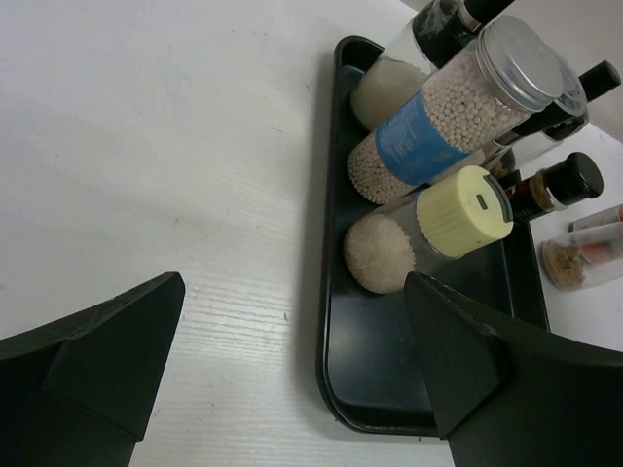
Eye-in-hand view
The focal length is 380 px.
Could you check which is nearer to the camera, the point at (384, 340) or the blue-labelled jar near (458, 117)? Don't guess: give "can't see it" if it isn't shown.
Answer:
The blue-labelled jar near (458, 117) is the nearer one.
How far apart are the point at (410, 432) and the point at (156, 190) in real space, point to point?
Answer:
About 22.4 cm apart.
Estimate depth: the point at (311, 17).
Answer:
The point at (311, 17) sits about 37.5 cm away.
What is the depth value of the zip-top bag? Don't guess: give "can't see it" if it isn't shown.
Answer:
can't see it
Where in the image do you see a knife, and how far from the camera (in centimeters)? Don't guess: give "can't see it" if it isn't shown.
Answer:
can't see it
